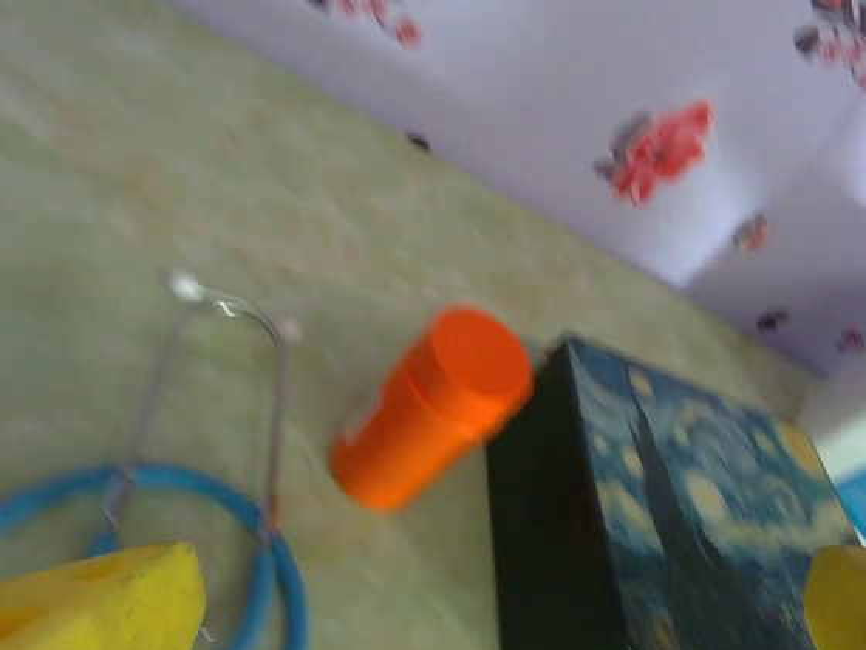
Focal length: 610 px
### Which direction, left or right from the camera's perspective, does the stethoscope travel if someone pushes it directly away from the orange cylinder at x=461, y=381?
left

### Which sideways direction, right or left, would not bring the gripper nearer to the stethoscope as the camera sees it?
right

